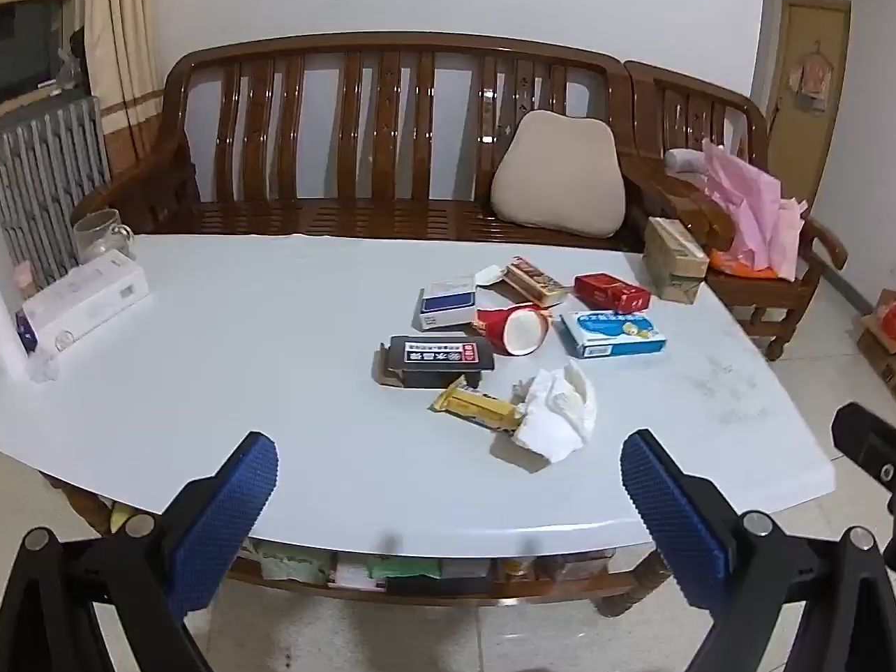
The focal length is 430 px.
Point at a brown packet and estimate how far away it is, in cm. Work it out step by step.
Location: (533, 278)
Opposite edges: (508, 265), (559, 301)
Span in pixels = sqrt((559 - 508)^2 + (301 - 265)^2) = 62 px
Physical span: about 7.5 cm
Depth = focal length * physical span / span in pixels = 430 * 7.5 / 62 = 52.0 cm
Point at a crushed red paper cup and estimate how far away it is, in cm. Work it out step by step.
Location: (516, 330)
Opposite edges: (483, 335), (548, 327)
Span in pixels = sqrt((548 - 483)^2 + (335 - 327)^2) = 65 px
Physical span: about 6.8 cm
Depth = focal length * physical span / span in pixels = 430 * 6.8 / 65 = 45.0 cm
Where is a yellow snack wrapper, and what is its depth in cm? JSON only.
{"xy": [477, 407], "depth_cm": 35.0}
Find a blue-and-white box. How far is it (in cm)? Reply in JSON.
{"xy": [446, 302], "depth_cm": 45.9}
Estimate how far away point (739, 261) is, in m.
1.011
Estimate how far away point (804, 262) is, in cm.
107.7
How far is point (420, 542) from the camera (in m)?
0.273
